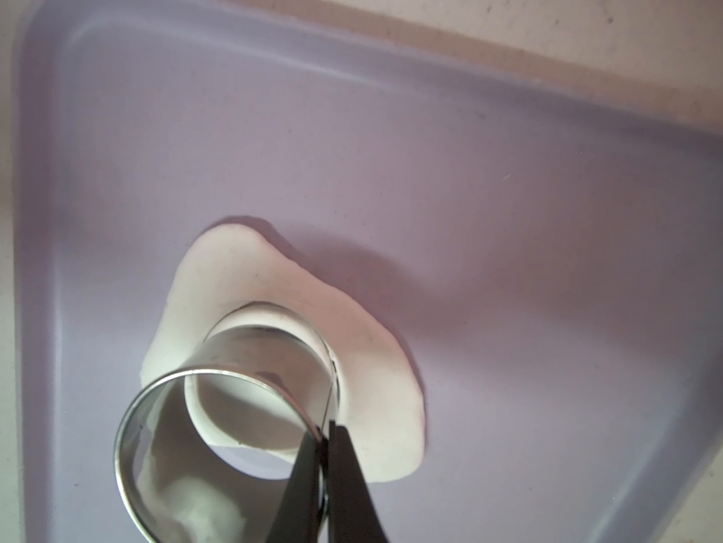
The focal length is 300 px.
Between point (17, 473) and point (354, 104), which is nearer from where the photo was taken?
point (354, 104)

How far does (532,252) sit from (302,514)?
0.11m

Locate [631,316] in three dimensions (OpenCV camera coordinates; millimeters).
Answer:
(100, 16, 126)

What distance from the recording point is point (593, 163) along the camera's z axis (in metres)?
0.12

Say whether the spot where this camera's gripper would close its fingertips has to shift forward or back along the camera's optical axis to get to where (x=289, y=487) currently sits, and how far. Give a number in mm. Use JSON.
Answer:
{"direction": "back", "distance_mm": 27}

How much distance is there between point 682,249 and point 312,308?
135 millimetres

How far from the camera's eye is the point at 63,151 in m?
0.12

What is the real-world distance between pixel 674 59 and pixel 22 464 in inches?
13.32

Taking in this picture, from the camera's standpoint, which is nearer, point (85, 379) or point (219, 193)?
point (219, 193)

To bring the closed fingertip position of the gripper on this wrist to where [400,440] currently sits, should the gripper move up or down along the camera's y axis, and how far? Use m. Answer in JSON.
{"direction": "down", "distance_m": 0.020}

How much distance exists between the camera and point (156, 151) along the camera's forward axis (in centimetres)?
11.5

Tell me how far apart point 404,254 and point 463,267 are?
0.91 inches

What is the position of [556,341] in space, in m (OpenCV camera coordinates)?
(0.075, 0.026, 0.128)

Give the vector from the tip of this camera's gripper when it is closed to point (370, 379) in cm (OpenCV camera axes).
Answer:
(1.3, -0.7, 3.9)

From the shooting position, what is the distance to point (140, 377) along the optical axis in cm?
13.8

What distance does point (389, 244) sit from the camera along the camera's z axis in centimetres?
12.1

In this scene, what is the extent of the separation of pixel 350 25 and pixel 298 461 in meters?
0.13

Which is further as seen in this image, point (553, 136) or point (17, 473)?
point (17, 473)

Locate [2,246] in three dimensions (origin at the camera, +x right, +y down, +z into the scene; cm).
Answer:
(-17.1, -1.1, 12.6)

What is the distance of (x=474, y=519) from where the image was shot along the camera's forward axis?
14.7 cm

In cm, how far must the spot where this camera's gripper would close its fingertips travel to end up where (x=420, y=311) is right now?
5.8

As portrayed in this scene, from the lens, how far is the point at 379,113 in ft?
0.37

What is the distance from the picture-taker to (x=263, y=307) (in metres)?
0.13

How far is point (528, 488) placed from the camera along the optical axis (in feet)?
0.47
